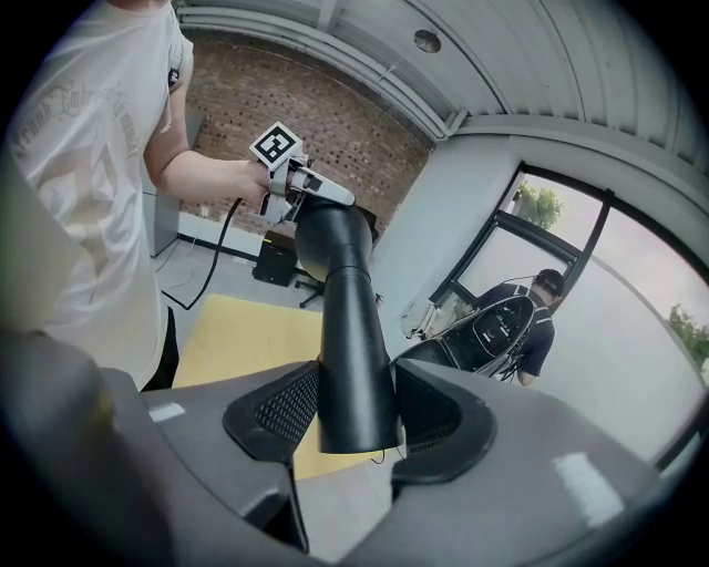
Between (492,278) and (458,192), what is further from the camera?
(458,192)

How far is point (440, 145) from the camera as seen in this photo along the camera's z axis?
175.1cm

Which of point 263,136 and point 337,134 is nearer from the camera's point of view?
point 263,136

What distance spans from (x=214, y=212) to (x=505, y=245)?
123.02 inches

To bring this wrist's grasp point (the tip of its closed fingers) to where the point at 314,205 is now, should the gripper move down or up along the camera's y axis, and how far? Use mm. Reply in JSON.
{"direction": "up", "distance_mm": 183}

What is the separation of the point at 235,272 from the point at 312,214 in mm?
2011

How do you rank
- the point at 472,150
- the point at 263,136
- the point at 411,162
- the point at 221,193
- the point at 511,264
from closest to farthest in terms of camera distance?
the point at 263,136
the point at 221,193
the point at 511,264
the point at 472,150
the point at 411,162

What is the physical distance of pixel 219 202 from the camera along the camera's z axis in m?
1.516

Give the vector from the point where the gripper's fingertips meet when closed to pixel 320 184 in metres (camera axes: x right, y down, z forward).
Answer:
(-0.053, -0.209, 0.140)

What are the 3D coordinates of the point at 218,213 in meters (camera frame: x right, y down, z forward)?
(-1.655, -0.806, 1.578)

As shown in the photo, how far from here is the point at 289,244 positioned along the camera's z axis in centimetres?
184.2

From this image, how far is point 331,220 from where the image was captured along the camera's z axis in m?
0.242

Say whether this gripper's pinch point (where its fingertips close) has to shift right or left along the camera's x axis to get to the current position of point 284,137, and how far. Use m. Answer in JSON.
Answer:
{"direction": "left", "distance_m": 0.109}

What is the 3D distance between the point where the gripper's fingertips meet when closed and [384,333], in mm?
1860

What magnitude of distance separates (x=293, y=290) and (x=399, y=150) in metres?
2.247

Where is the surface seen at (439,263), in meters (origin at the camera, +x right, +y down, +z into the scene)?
(0.780, -0.168, 1.497)

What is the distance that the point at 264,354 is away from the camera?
0.475 m

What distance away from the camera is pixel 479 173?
1264mm

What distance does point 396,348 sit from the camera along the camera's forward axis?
65.36 inches

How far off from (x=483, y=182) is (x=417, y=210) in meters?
0.823

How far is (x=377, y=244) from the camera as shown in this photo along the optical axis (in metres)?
2.447

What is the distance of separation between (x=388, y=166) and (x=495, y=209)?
1.352 metres

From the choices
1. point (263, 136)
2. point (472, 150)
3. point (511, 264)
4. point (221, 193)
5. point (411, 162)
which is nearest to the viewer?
point (263, 136)

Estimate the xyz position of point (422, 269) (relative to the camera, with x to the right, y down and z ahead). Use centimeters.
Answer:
(66.6, -11.2, 164.2)

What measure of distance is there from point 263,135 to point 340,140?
1910 millimetres

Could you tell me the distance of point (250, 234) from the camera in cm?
186.1
